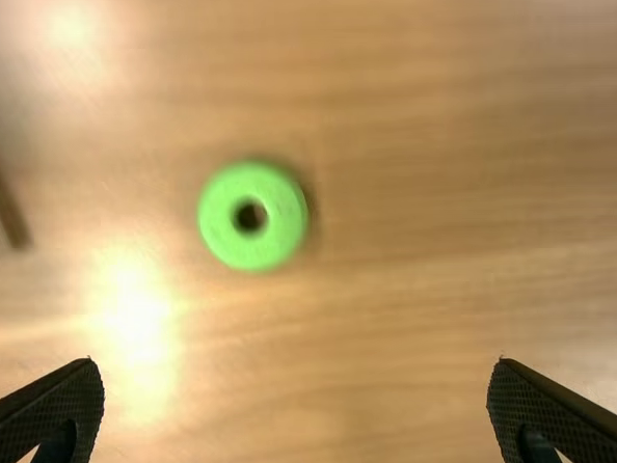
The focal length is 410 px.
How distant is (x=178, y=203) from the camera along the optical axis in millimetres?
206

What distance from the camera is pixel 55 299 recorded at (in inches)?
8.22

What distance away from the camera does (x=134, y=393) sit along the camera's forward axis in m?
0.216

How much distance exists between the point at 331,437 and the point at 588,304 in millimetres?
157

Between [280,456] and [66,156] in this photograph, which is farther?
[280,456]

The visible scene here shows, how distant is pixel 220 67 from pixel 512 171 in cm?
15.9

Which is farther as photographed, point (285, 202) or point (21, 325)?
point (21, 325)

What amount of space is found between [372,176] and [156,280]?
12.5 centimetres

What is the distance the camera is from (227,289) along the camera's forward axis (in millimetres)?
212

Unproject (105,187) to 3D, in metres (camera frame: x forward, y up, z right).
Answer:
(0.204, 0.023, -0.105)

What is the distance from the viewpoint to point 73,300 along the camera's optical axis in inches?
8.23

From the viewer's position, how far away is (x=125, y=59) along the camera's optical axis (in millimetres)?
198

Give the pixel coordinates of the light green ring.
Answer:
(279, 215)

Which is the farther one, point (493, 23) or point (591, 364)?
point (591, 364)

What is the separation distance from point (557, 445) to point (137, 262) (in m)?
0.192

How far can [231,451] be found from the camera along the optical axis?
0.725 ft

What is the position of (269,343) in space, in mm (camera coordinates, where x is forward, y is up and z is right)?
(216, -60, -21)

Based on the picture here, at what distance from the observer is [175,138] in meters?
0.203
